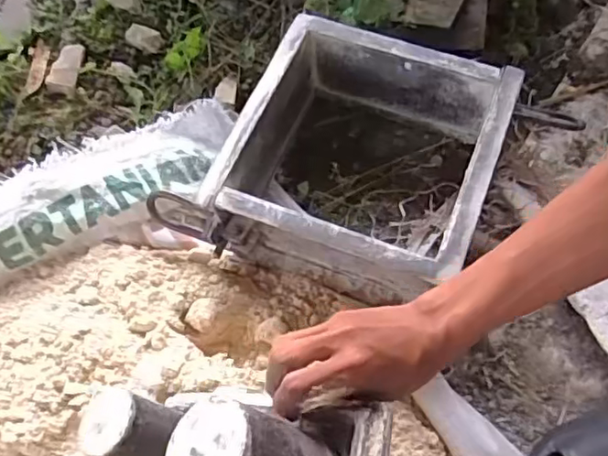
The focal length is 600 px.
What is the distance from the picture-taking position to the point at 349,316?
42.5 cm

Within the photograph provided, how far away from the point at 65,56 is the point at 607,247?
638 millimetres

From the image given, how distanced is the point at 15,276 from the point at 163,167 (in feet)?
0.583

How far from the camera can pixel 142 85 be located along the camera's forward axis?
0.738 m

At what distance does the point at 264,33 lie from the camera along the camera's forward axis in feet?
2.456

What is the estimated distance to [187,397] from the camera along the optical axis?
19.72 inches

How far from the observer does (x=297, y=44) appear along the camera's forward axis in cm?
61.3

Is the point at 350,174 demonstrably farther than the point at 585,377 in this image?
Yes

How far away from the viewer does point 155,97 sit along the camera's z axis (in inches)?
28.82

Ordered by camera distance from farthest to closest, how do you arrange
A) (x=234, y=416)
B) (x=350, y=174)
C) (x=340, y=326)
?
(x=350, y=174) → (x=340, y=326) → (x=234, y=416)

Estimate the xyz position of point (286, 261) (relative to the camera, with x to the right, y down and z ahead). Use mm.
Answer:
(-17, 33, 617)

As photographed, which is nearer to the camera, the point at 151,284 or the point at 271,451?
the point at 271,451

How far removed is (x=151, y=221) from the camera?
628mm

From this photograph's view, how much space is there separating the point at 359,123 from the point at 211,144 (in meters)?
0.170

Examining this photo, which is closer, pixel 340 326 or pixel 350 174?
pixel 340 326

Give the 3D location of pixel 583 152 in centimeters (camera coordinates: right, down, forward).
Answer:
(31.5, -8.5, 65.0)

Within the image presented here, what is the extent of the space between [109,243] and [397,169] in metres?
0.313

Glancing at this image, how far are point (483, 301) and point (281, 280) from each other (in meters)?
0.243

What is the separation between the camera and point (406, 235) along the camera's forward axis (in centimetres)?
61.6

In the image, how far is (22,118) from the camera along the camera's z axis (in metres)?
0.712

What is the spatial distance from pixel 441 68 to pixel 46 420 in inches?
18.73

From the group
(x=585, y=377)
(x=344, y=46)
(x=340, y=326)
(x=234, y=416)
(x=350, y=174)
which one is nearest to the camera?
(x=234, y=416)

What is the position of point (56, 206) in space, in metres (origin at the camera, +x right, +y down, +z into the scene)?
(-0.240, -0.022, 0.606)
